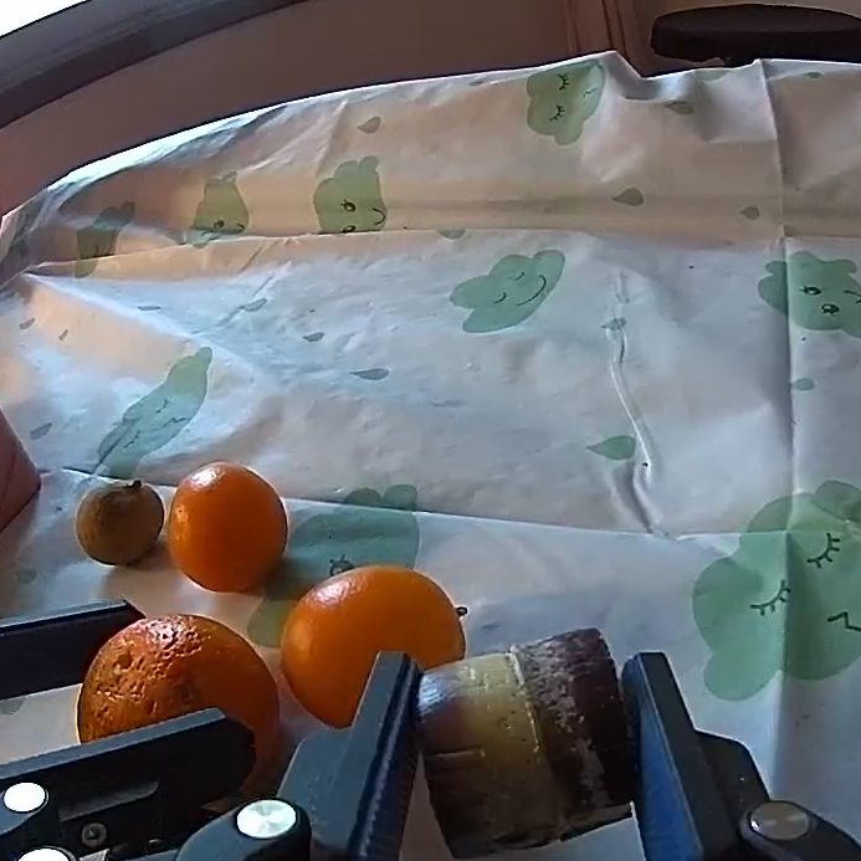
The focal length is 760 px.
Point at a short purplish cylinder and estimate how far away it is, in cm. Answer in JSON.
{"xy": [524, 741], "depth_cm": 10.2}
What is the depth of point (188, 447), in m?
0.256
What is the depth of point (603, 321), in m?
0.274
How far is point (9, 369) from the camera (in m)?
0.355
